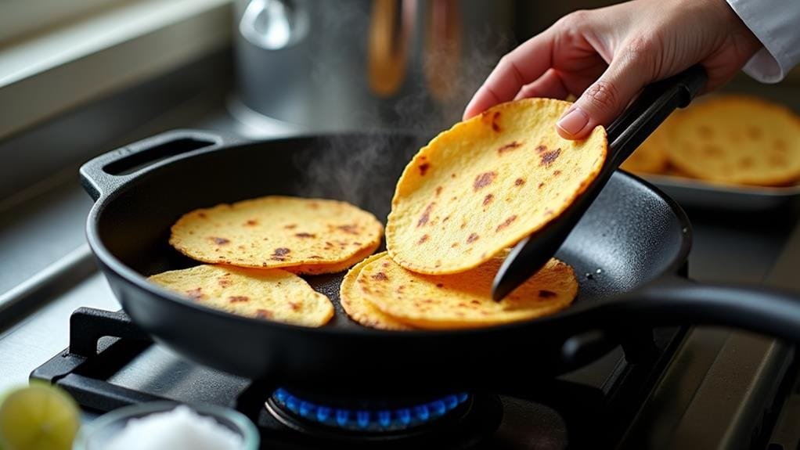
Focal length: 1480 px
The golden tortilla with brown spots @ (463, 294) — depth?
A. 75.9 centimeters
B. 107.5 centimeters
A. 75.9 centimeters
how long is the thing, the golden tortilla with brown spots @ (463, 294)
A. 23.0 centimeters
B. 5.3 centimeters
C. 11.1 centimeters
C. 11.1 centimeters
Longest side of the skillet rim — how long?
A. 26.9 centimeters
B. 48.2 centimeters
A. 26.9 centimeters
